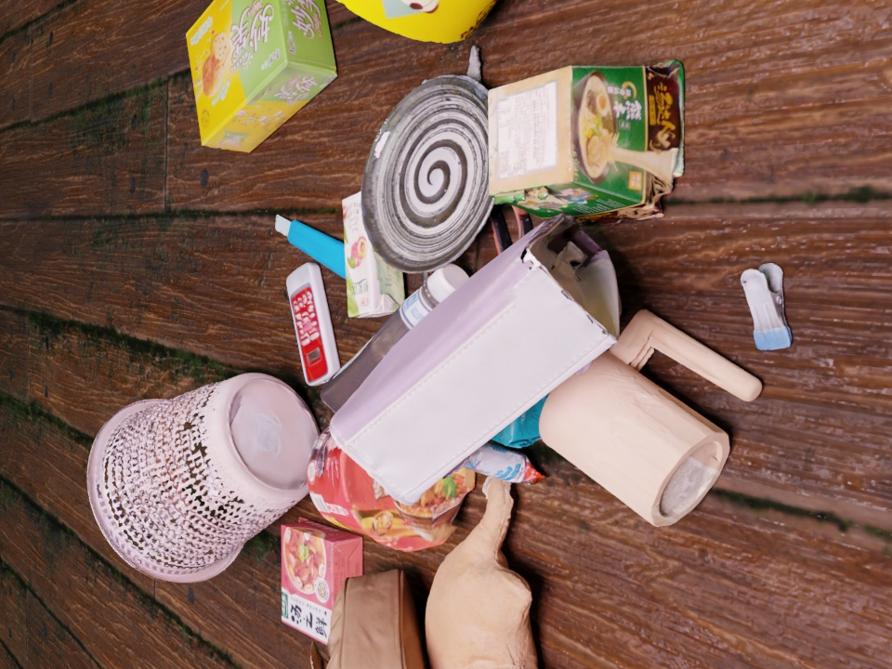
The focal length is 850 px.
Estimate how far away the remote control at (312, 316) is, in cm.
96.4
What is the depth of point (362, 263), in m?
0.830
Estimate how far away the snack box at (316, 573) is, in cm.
94.8
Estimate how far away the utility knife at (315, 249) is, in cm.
95.8
